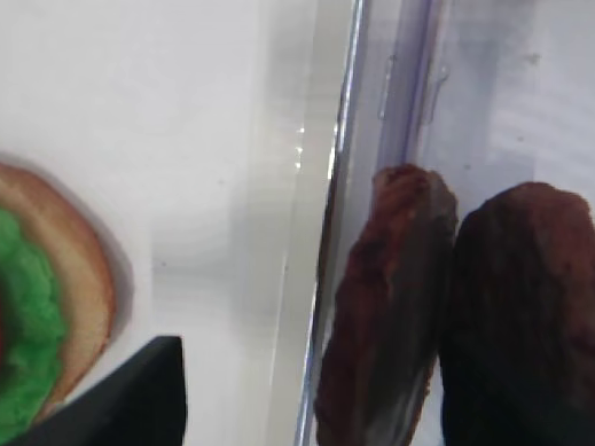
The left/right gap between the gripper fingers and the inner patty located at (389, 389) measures 0.017 m to the right.
